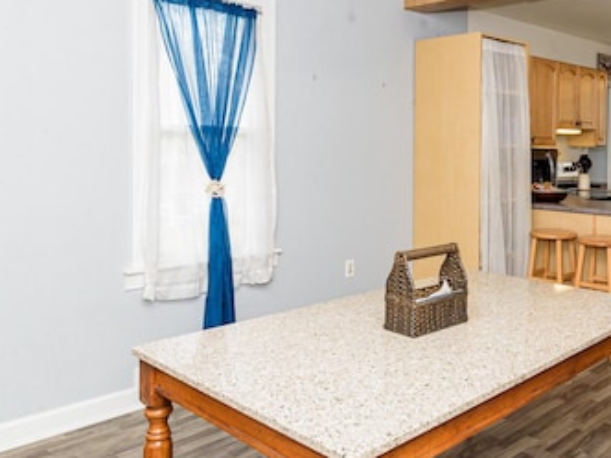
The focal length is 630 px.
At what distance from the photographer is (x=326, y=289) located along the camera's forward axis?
4.22m

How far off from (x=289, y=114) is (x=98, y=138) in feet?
3.84

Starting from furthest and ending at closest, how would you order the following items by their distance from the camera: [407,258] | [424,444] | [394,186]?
[394,186] > [407,258] > [424,444]

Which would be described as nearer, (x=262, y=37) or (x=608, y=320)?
(x=608, y=320)

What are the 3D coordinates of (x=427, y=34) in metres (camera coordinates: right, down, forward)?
(0.94, -1.50, 4.70)

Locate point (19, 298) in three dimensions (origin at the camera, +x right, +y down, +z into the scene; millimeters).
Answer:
(-1288, 315, 3077)

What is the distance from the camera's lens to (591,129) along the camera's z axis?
6208mm

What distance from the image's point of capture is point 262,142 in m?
3.74

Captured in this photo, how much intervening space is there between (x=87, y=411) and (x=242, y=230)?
1.22 meters

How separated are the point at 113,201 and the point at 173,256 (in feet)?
1.43

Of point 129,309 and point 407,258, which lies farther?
point 129,309

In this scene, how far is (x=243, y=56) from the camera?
362cm

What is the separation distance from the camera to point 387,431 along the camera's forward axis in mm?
1338

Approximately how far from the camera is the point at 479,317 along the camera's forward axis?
215cm

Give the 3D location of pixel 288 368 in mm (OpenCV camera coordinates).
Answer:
(-42, 376, 1730)

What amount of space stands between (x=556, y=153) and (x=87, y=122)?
187 inches

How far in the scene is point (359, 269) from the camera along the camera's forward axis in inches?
174

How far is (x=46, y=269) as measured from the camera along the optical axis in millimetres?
3146

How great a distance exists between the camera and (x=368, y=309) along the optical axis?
2.30 m

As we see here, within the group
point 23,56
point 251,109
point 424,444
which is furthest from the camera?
point 251,109

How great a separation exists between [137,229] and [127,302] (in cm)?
38

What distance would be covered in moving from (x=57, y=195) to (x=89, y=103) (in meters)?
0.47

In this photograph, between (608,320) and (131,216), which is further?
(131,216)
